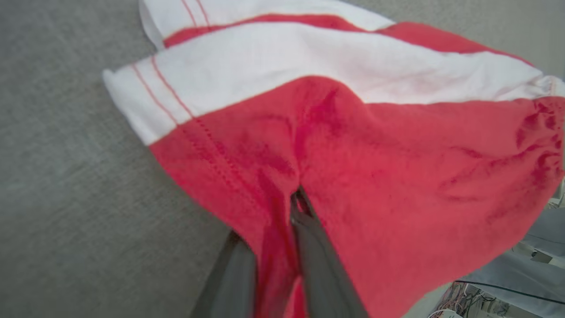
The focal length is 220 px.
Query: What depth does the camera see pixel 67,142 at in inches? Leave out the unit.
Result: 2.5
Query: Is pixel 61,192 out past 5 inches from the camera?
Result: No.
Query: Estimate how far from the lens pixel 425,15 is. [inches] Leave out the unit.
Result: 5.6
